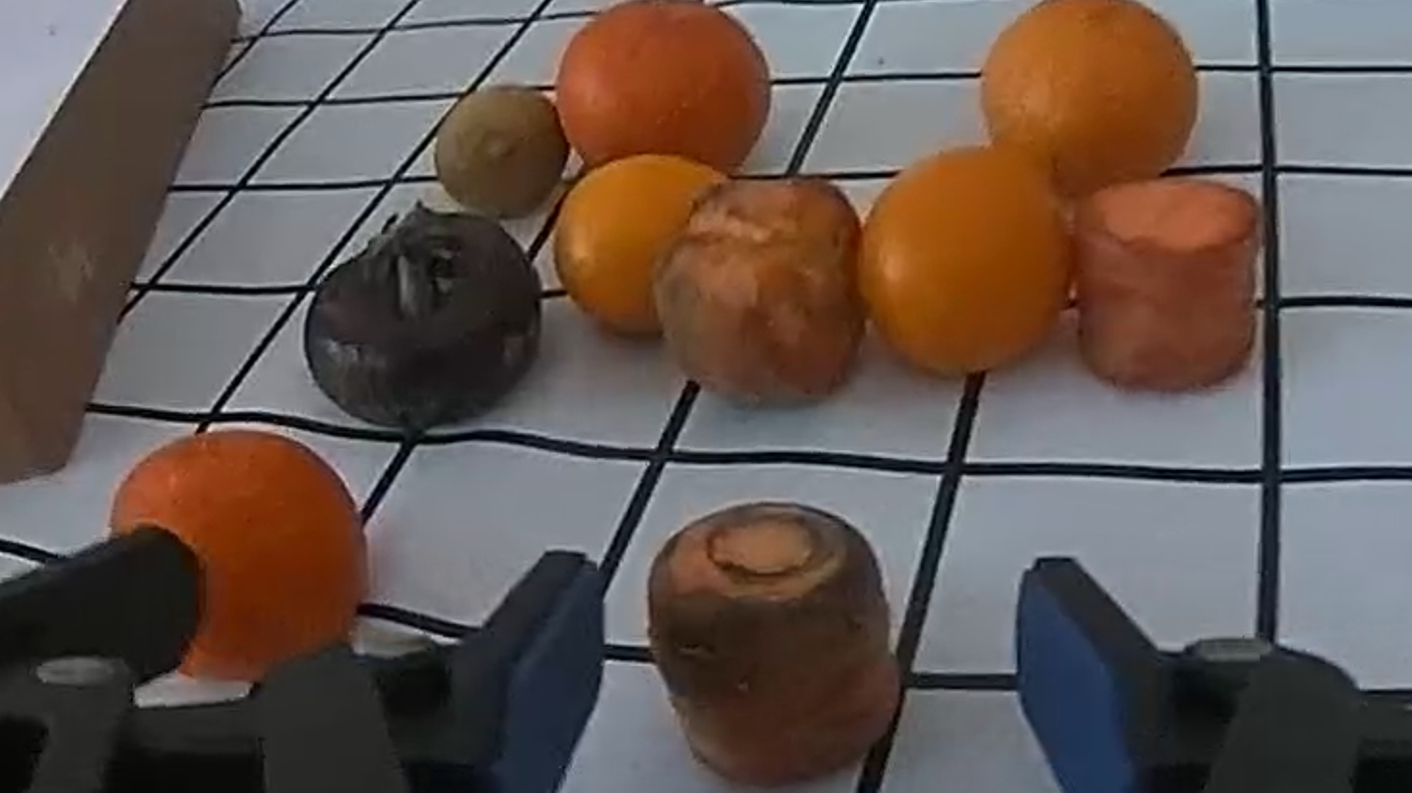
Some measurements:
**Someone ordered these by distance from the lens, farthest first: the upright carrot stub, then the small brown fruit @ (499, 151). Is that correct or wrong?**
wrong

**Should a gripper that must stay clear of the small brown fruit @ (499, 151) avoid moving right from the upright carrot stub, as seen by the camera?**
no

**A lid slides in horizontally and hides the upright carrot stub only after hiding the small brown fruit @ (499, 151). From which side of the image does it enter: left or right?**
left

